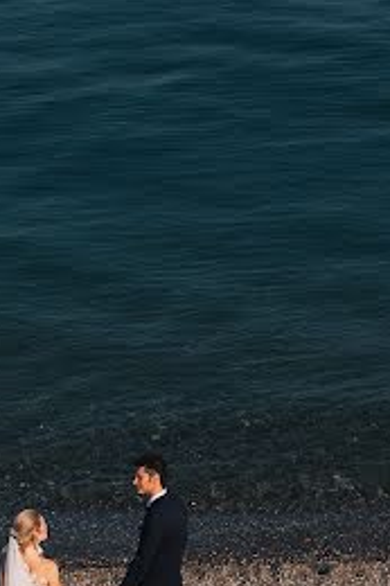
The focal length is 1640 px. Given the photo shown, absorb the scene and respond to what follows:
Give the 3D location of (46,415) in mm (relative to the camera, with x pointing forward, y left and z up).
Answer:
(27869, 2518, -2075)

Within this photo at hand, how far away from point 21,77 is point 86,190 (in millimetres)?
7057

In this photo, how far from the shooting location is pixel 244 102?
41808 mm

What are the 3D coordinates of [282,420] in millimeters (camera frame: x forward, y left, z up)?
(27548, -1468, -2122)

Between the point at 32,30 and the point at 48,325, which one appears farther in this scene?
the point at 32,30

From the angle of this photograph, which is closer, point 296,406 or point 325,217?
point 296,406

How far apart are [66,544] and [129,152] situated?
1688 cm

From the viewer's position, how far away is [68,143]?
1546 inches

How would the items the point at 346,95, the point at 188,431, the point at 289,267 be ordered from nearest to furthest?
the point at 188,431, the point at 289,267, the point at 346,95

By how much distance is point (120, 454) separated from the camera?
26.7 meters

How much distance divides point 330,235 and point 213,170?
4461 mm

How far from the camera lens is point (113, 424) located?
27684 mm

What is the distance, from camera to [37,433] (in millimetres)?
27319

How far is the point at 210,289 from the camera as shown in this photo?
32675 millimetres

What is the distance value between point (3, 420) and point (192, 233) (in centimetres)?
895

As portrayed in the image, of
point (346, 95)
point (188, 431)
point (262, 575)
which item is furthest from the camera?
point (346, 95)

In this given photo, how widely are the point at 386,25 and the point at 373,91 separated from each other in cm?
438

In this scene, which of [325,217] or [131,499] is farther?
[325,217]

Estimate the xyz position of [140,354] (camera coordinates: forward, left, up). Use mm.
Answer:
(30116, 991, -1132)

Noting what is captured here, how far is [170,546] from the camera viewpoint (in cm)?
1745

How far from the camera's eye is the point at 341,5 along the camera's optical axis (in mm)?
47588

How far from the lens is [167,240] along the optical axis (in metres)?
35.0

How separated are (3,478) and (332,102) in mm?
18960
